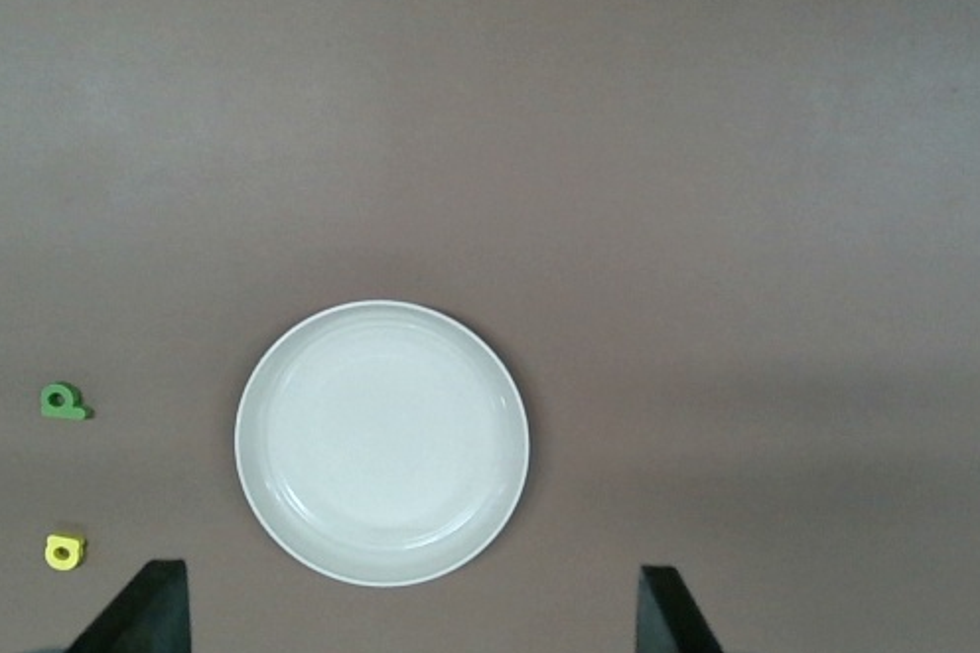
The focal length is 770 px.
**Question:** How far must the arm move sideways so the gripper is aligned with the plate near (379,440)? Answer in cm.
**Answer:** I'd say 4.9 cm to the left.

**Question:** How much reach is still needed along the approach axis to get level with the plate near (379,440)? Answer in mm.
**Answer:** 363 mm in the pointing direction.

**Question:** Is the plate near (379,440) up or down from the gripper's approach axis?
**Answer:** The gripper should go down.

